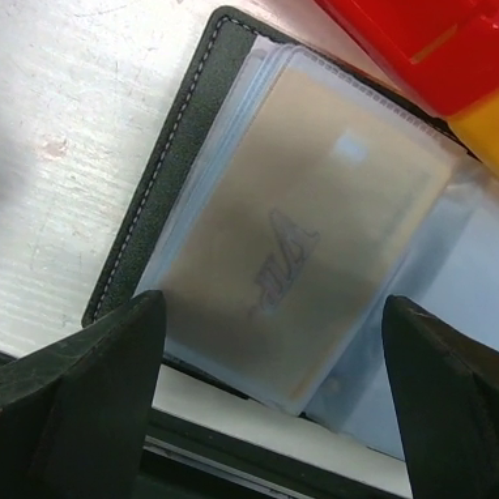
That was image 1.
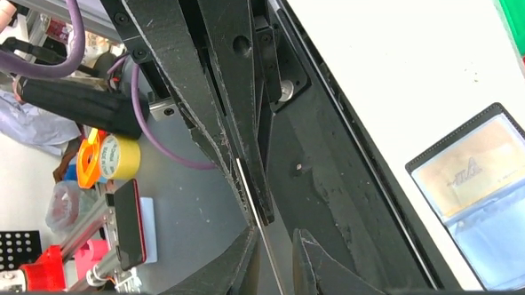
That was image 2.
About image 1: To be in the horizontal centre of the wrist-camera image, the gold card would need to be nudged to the left.
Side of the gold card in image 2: right.
